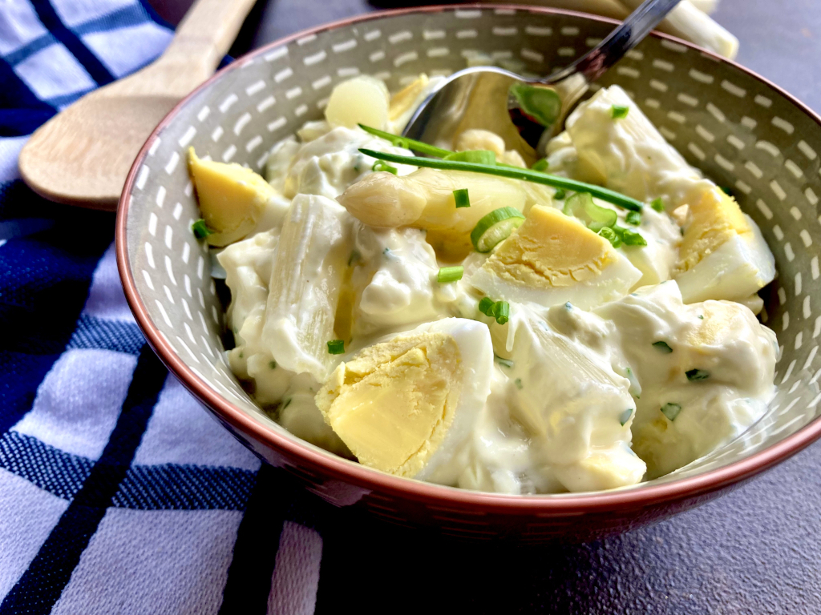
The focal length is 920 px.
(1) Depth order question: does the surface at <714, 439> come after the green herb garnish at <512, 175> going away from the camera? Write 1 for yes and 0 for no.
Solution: 0
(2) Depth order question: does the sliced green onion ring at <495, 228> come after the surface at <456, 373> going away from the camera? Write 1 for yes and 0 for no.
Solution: 1
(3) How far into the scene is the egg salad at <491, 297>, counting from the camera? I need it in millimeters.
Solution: 196 millimeters
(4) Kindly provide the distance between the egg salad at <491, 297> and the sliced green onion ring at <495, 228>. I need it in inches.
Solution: 0.7 inches
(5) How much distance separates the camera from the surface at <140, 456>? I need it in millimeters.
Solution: 210 millimeters
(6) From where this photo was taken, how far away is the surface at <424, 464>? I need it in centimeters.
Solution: 17.2 centimeters
